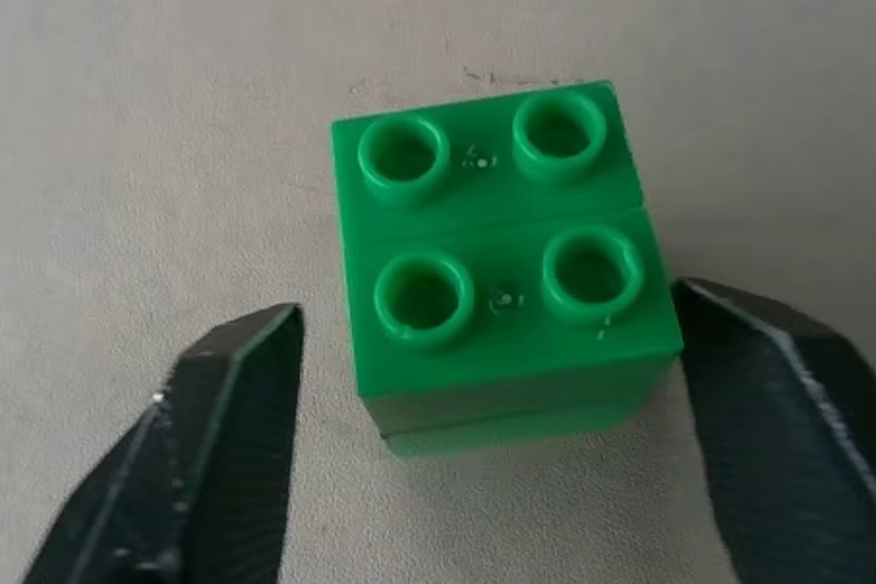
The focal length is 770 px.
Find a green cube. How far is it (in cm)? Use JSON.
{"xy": [497, 265], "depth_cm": 8.2}
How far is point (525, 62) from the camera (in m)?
0.128
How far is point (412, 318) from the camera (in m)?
0.082
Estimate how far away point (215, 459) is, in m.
0.070
